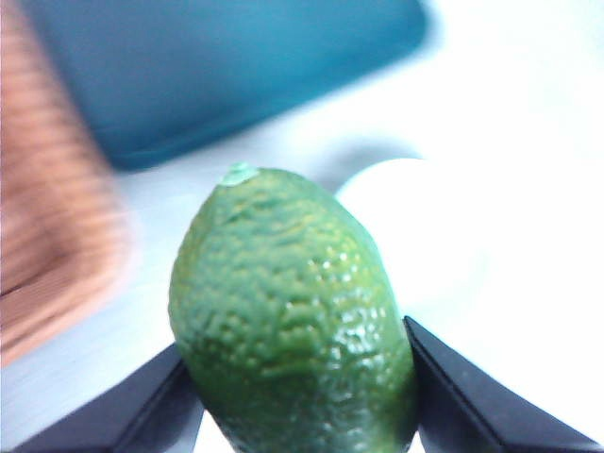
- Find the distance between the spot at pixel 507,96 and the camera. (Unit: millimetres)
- approx. 356mm
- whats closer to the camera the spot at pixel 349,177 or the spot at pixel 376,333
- the spot at pixel 376,333
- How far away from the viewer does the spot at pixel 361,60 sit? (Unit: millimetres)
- approx. 325mm
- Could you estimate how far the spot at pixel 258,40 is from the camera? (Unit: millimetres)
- approx. 307mm
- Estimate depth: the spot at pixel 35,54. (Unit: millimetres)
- approx. 270mm
